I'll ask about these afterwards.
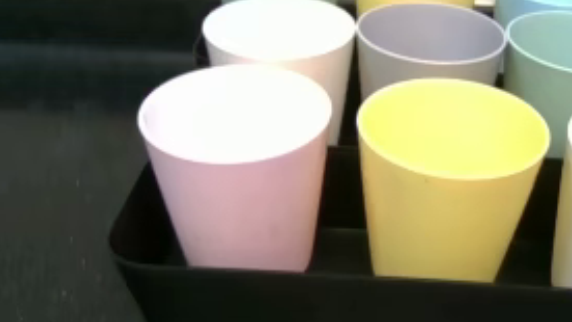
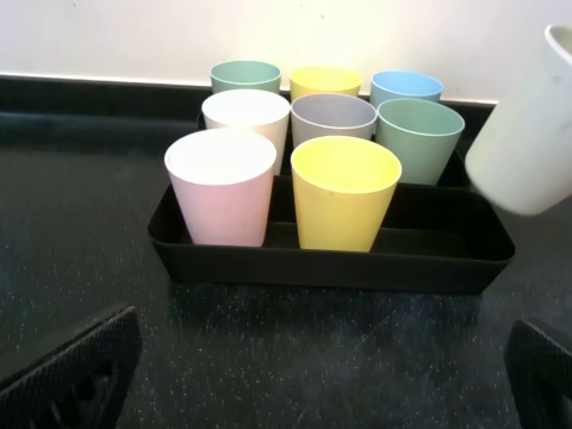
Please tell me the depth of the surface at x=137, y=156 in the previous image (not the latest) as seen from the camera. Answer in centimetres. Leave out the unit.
40.9
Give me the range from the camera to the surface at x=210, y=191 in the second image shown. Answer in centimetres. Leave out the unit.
24.4
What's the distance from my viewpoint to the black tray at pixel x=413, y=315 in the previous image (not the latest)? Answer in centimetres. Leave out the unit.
26.6
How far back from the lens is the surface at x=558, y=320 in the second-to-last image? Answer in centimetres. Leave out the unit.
25.7
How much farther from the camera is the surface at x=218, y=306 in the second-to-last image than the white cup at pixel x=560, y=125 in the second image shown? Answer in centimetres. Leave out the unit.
10.6
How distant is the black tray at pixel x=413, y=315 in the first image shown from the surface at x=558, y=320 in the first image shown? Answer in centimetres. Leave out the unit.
5.9
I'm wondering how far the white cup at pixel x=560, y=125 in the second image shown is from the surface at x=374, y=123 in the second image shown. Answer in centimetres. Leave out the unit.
17.1
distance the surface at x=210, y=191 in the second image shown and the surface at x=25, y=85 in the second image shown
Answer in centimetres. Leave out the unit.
38.2
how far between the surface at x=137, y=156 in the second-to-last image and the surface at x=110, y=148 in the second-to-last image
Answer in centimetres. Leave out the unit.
1.9
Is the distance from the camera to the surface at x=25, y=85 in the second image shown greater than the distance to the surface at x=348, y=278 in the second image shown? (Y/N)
Y
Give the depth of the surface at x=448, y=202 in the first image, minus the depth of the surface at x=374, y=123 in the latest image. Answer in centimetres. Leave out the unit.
-8.8
